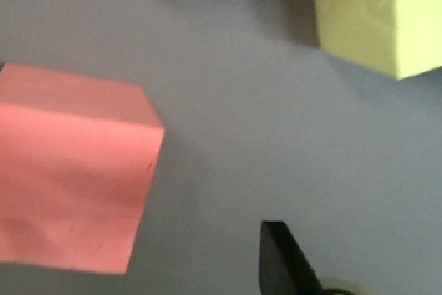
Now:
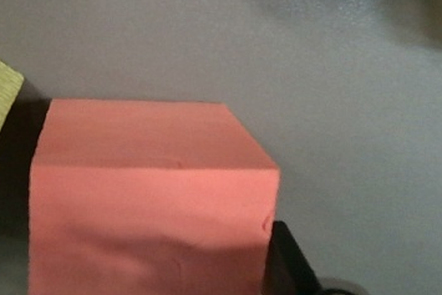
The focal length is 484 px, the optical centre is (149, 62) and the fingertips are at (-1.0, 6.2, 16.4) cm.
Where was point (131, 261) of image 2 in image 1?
[51, 183]
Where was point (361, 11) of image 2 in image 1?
[239, 9]
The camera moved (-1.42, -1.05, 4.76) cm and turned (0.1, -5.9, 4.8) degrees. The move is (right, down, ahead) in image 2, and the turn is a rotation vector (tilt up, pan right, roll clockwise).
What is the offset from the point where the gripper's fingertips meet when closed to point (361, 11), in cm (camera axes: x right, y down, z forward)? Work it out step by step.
Match in image 1: (239, 9)
Lens distortion: small
Without the rotation = (239, 9) rotated by (-0.1, 5.9, -4.8) degrees = (287, -1)
Shift in x = 287 - 361 = -74 px
Pixels from centre = 287 - 149 = 138 px
Depth = (focal length · move right - pixels from centre · move ahead) / shift = (484 · (-1.42) - 138 · 4.76) / (-74) = (-687.28 - 656.88) / (-74) = -1344.16 / (-74) = 18.2 cm
Right of the camera = (x - centre x) · depth / focal length = (361 - 149) · 18.2 / 484 = 8.0 cm
Down from the camera = (y - centre y) · depth / focal length = (11 - 62) · 18.2 / 484 = -1.9 cm
Offset = (right, down, depth) - fingertips = (8.0, -1.9, 18.2) - (-1.0, 6.2, 16.4) = (9.0, -8.1, 1.8) cm
Is that point where the fingertips would close? no
